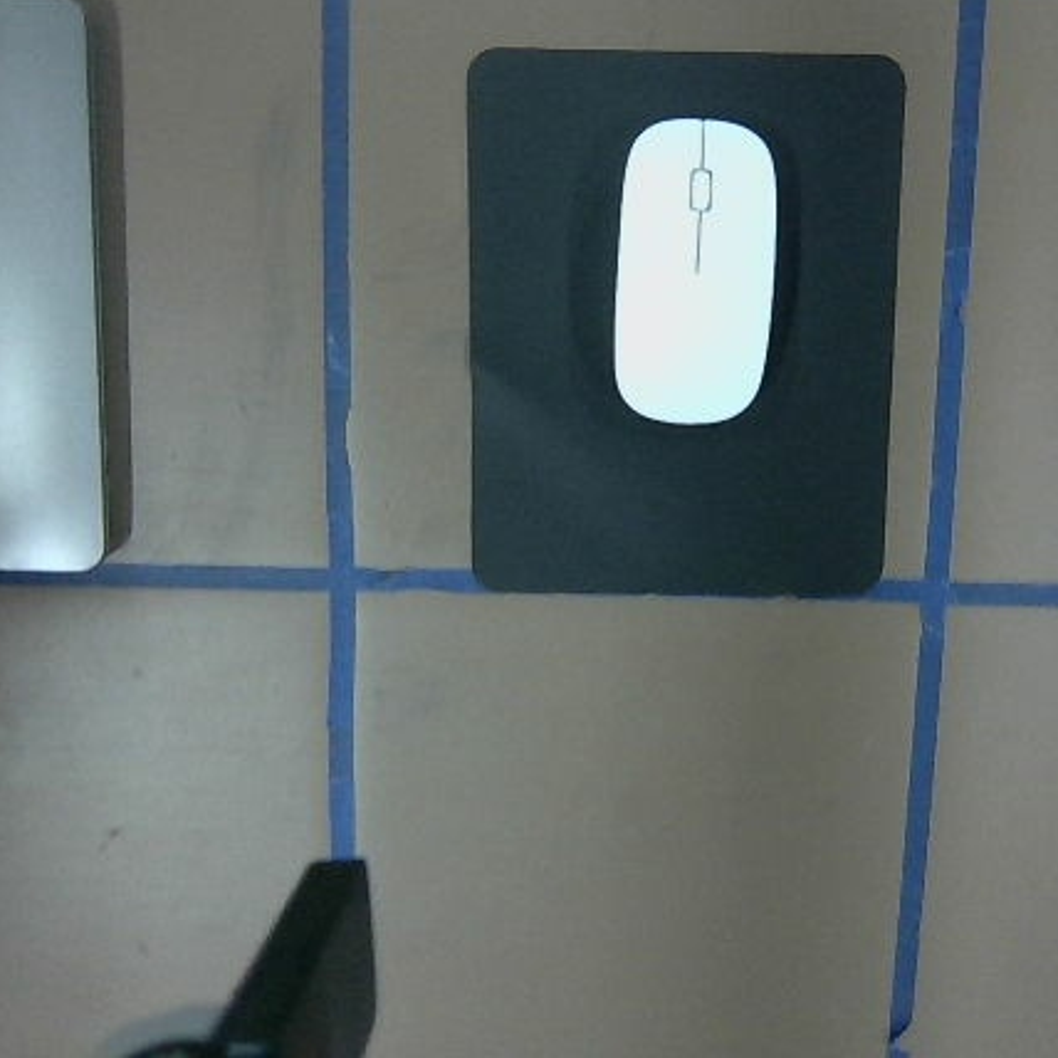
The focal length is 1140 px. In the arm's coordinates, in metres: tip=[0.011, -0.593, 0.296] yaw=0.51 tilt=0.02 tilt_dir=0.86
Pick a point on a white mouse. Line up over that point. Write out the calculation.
White mouse: pixel (698, 223)
Where the gripper would land: (647, 546)
Error right in the image ≈ 0.019 m
Error up in the image ≈ 0.124 m
Image right, in the arm's axes = (cos(yaw), sin(yaw)) = (cos(0.51), sin(0.51)) = (0.873, 0.488)
Image up, in the arm's axes = (-sin(yaw), cos(yaw)) = (-0.488, 0.873)
Move = error right × image right + error up × image up = 0.019 × (0.873, 0.488) + 0.124 × (-0.488, 0.873) = (-0.044, 0.118) m
Target = tip + move = (0.011, -0.593) + (-0.044, 0.118) = (-0.033, -0.475) m
Length of the move = √((-0.044)² + 0.118²) = 0.126 m
Already lined up (within 0.02 m)? 0.126 ≥ 0.02, so no
